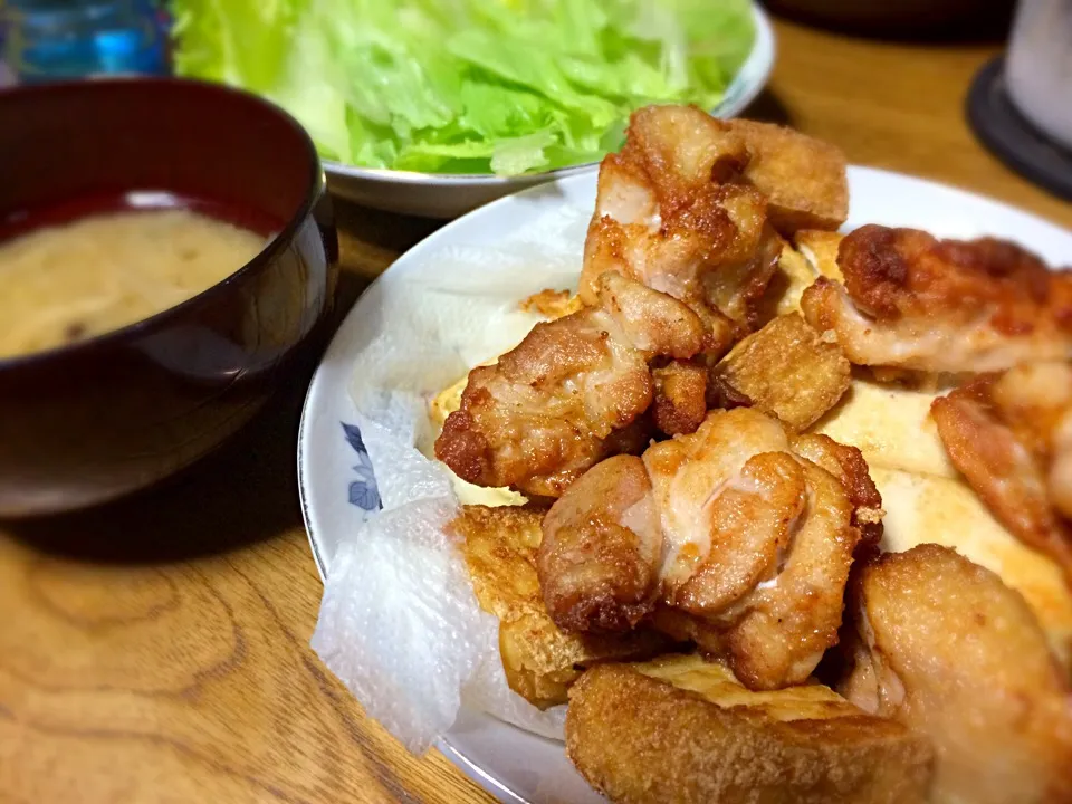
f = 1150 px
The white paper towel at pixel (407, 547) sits 308 mm from the camera.
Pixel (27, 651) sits 345 mm from the camera.
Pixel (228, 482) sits 389 mm from the camera.
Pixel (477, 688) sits 294 mm from the camera.
